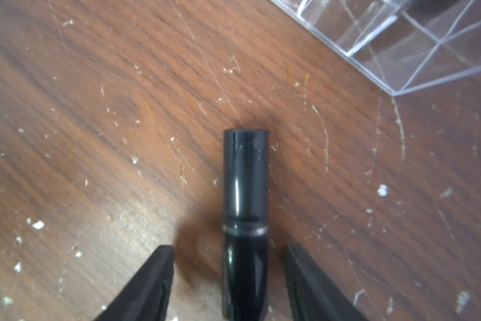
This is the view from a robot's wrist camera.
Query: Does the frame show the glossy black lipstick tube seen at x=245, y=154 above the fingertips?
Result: yes
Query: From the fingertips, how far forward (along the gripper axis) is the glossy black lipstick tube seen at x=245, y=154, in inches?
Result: 0.5
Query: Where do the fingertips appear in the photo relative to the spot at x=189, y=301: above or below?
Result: above
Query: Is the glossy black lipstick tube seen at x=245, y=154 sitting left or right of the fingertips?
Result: right
